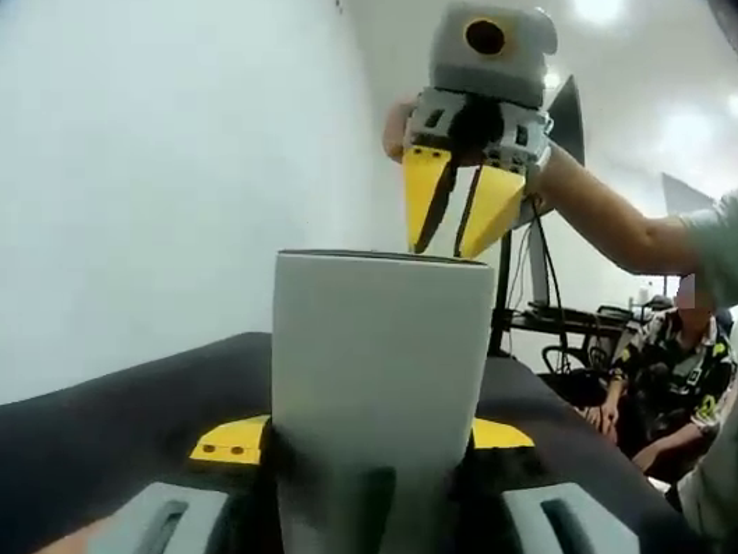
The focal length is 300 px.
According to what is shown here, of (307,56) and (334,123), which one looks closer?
(307,56)

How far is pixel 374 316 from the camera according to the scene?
3.19 inches

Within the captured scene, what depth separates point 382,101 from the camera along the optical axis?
2267 mm

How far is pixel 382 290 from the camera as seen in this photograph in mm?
80

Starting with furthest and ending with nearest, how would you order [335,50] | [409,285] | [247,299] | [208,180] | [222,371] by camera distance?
[335,50] > [247,299] > [208,180] > [222,371] > [409,285]

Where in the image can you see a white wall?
(116,166)

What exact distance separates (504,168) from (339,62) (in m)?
1.538

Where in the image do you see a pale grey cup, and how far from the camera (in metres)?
(374, 374), 0.081 metres

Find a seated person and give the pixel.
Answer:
(667, 374)

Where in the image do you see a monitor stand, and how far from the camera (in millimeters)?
(504, 270), 863 millimeters

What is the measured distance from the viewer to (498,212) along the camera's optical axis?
0.373ft

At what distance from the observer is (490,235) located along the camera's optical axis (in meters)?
0.115

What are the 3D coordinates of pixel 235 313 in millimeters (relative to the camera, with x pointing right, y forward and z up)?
(-324, 659, -86)

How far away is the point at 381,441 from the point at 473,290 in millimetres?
52

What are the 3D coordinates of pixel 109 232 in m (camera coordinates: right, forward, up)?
(-0.372, 0.298, 0.070)

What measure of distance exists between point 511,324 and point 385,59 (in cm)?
196.9

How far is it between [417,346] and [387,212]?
2.472m

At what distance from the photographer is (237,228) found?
25.54 inches

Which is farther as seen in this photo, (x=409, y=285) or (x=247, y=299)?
(x=247, y=299)

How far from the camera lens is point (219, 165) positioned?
1.799ft

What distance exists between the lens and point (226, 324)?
62.3 centimetres
